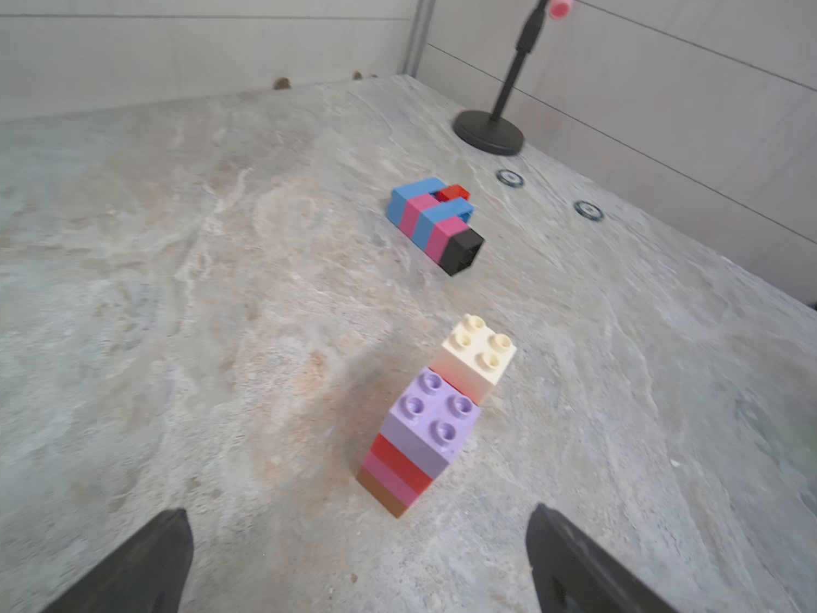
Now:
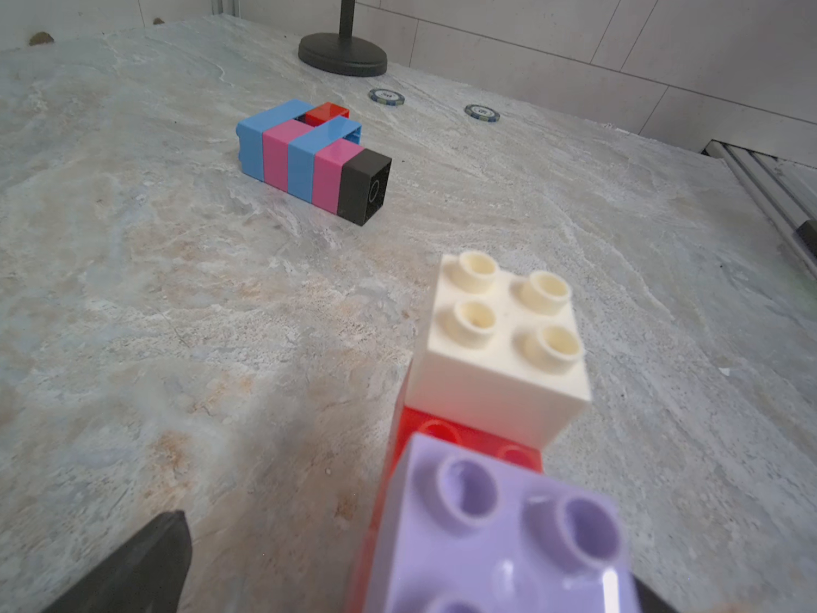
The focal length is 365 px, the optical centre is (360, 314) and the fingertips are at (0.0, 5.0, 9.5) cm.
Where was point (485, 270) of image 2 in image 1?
[478, 326]
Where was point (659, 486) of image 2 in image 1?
[572, 492]
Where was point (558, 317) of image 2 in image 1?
[500, 354]
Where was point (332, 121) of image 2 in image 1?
[454, 200]
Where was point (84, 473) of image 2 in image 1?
[281, 353]
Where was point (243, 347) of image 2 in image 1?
[360, 324]
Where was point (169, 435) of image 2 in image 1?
[317, 352]
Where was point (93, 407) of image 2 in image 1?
[288, 326]
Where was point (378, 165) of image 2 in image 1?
[474, 242]
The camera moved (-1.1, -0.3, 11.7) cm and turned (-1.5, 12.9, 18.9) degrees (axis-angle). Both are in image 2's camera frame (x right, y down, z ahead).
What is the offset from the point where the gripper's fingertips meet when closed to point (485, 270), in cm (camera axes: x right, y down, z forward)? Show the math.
Match in image 1: (478, 326)
Lens distortion: small
Corrected for the turn = (478, 326) rotated by (1.5, -12.9, -18.9) degrees = (390, 292)
Disparity in x = 390 - 485 = -95 px
Pixels from centre = 390 - 360 = 30 px
Depth = (focal length × move right - pixels from centre × move ahead) / disparity = (365 × (-1.1) - 30 × 11.7) / (-95) = (-401.5 - 351) / (-95) = -752.5 / (-95) = 7.9 cm
Right of the camera = (x - centre x) × depth / focal length = (485 - 360) × 7.9 / 365 = 2.7 cm
Down from the camera = (y - centre y) × depth / focal length = (270 - 314) × 7.9 / 365 = -1.0 cm
Offset = (right, down, depth) - fingertips = (2.7, -1.0, 7.9) - (0.0, 5.0, 9.5) = (2.7, -6.0, -1.6) cm
Would the fingertips close on that exact spot? no
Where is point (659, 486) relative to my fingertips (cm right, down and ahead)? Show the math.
Match in image 1: (572, 492)
Lens distortion: small
Corrected for the turn = (572, 492) rotated by (1.5, -12.9, -18.9) degrees = (511, 406)
Disparity in x = 511 - 659 = -148 px
Pixels from centre = 511 - 360 = 151 px
Depth = (focal length × move right - pixels from centre × move ahead) / disparity = (365 × (-1.1) - 151 × 11.7) / (-148) = (-401.5 - 1766.7) / (-148) = -2168.2 / (-148) = 14.6 cm
Right of the camera ≈ 12.0 cm
Down from the camera ≈ 6.5 cm
Offset = (right, down, depth) - fingertips = (12.0, 6.5, 14.6) - (0.0, 5.0, 9.5) = (12.0, 1.5, 5.1) cm
Would the fingertips close on that exact spot? no
